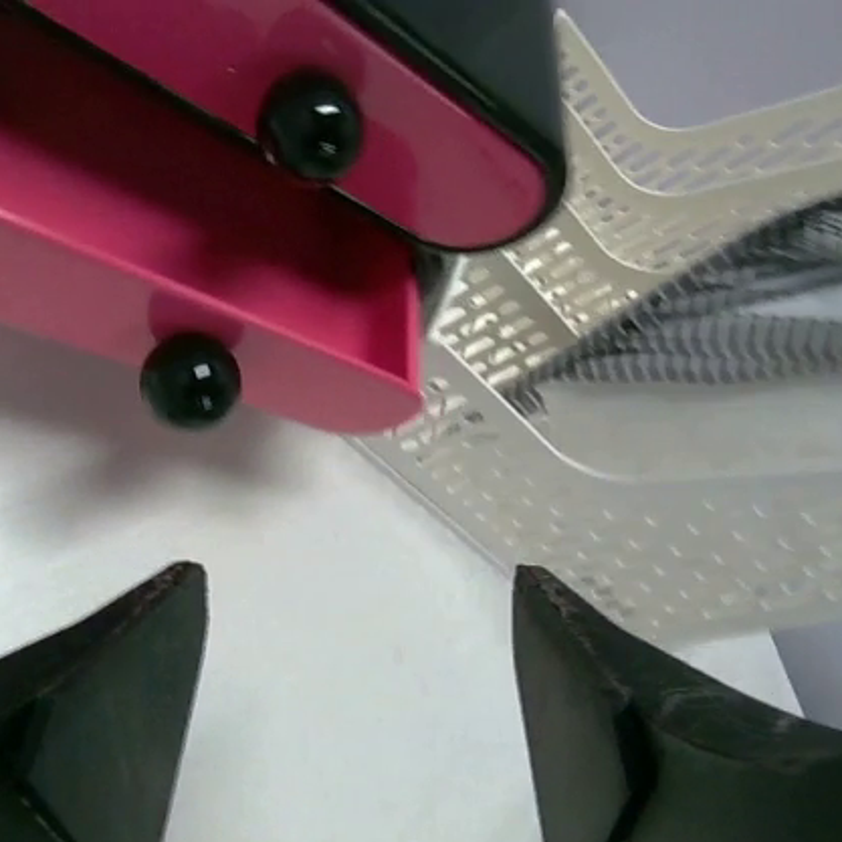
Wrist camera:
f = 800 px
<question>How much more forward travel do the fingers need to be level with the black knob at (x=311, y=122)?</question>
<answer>128 mm</answer>
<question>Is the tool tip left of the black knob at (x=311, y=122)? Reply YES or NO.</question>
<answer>NO</answer>
